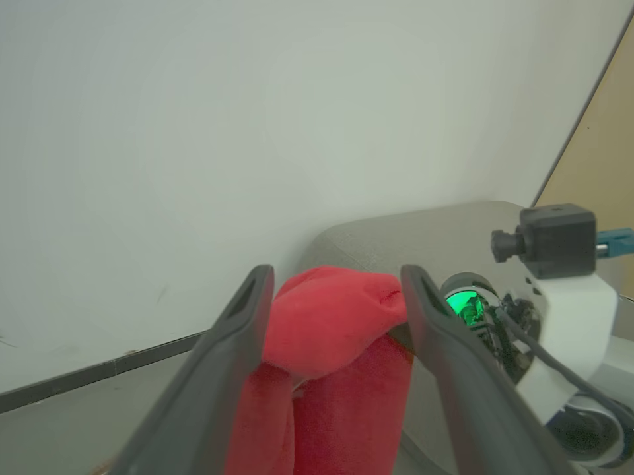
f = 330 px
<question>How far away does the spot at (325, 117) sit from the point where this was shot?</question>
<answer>666 mm</answer>
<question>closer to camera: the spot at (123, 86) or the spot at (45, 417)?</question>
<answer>the spot at (123, 86)</answer>
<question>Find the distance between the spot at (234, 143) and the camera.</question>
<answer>585 mm</answer>
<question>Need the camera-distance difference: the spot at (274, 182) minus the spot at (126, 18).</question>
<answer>275 mm</answer>
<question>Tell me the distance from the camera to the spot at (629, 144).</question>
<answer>1320 mm</answer>
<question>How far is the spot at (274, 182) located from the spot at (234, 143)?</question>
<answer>125 mm</answer>
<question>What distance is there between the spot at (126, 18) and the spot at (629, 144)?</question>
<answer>1905 mm</answer>
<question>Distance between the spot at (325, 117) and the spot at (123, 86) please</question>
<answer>358 mm</answer>
